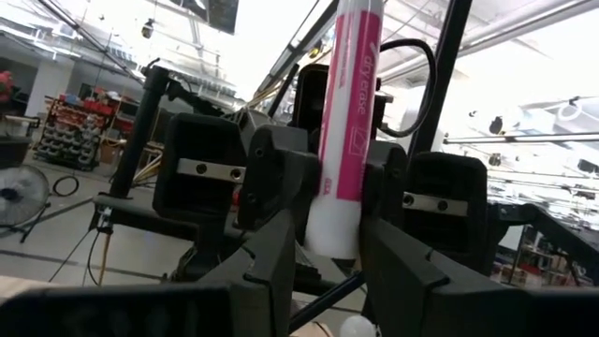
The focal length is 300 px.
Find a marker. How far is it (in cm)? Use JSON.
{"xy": [348, 111], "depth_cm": 10.0}
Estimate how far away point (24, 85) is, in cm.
422.7
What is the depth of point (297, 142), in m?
0.159
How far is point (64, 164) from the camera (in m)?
4.291
